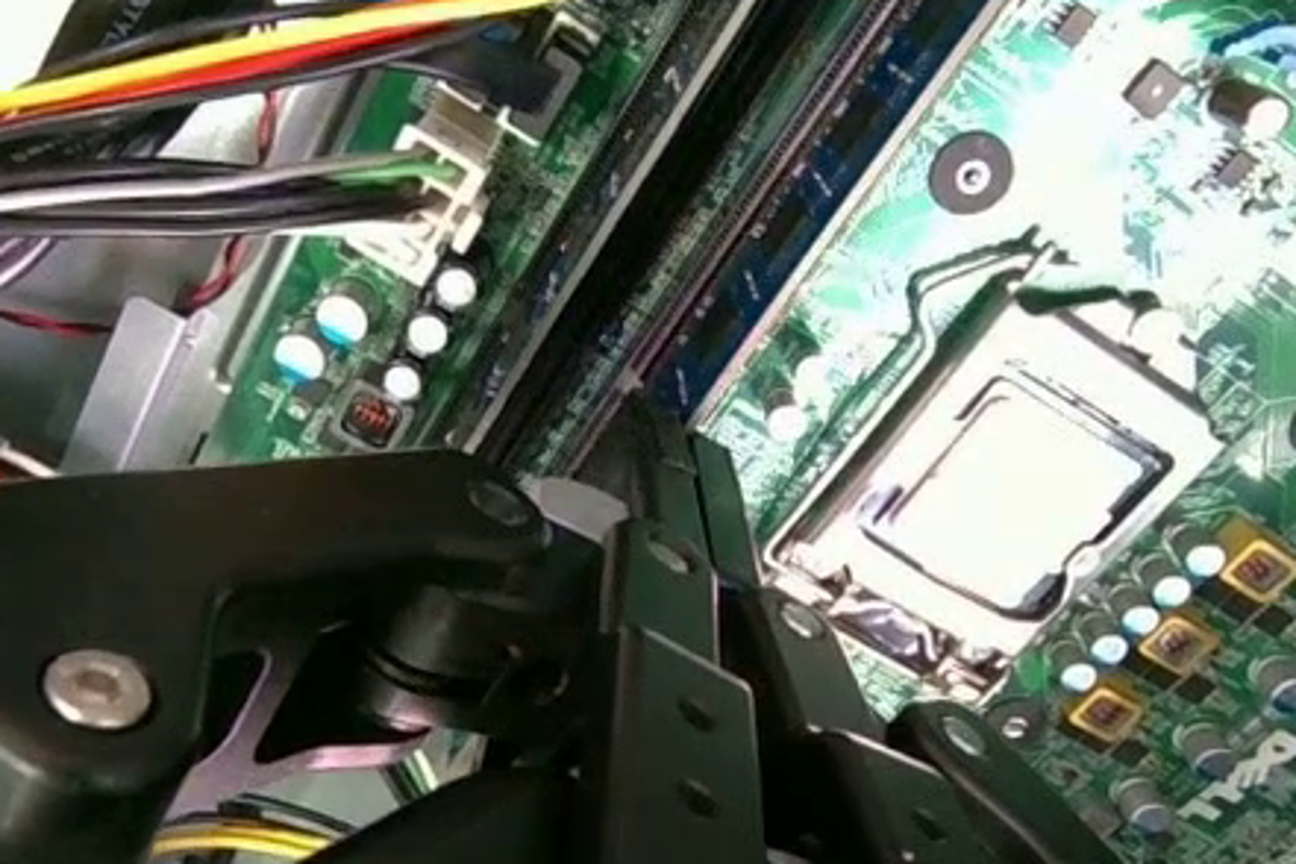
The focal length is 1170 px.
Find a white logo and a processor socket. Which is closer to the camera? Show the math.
White logo: pixel (1276, 750), depth ~ 22.3 cm
Processor socket: pixel (997, 486), depth ~ 19.0 cm
Depths: 19.0 < 22.3
Closer: processor socket
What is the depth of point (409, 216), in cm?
15.0
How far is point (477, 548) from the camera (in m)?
0.108
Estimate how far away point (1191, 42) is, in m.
0.158
